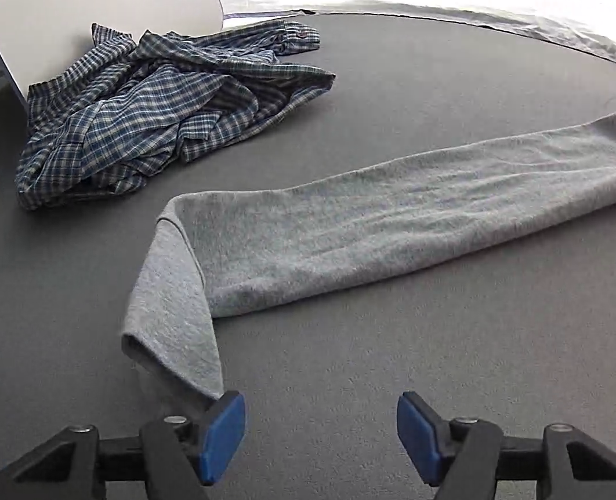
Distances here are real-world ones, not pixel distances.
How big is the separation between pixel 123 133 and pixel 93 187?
2.27 inches

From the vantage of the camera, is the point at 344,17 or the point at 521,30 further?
the point at 344,17

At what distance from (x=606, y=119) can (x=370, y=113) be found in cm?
24.1

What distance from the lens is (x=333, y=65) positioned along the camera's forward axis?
0.49m

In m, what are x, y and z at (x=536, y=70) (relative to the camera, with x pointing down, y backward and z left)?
(-0.231, -0.453, -0.278)

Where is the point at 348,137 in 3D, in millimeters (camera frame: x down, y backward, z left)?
(-99, -371, -35)

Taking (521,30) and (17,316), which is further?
(521,30)

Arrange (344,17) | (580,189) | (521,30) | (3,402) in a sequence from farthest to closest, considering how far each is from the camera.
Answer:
(344,17), (521,30), (580,189), (3,402)

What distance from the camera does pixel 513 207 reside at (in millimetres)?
276

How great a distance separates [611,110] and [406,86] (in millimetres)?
240

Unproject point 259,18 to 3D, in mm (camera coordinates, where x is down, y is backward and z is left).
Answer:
(-407, -680, 86)

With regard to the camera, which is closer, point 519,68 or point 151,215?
point 151,215

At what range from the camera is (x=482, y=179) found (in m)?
0.31

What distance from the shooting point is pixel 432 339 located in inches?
8.93

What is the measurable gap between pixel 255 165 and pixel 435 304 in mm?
194

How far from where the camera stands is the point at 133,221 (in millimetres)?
332

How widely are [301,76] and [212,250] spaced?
21.4 centimetres

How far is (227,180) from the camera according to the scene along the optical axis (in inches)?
13.75

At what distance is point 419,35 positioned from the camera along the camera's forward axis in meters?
0.55

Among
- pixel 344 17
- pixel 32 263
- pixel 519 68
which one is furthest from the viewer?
pixel 344 17

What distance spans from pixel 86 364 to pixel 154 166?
18.5cm

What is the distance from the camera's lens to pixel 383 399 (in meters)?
0.21

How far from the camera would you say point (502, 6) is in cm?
55.8
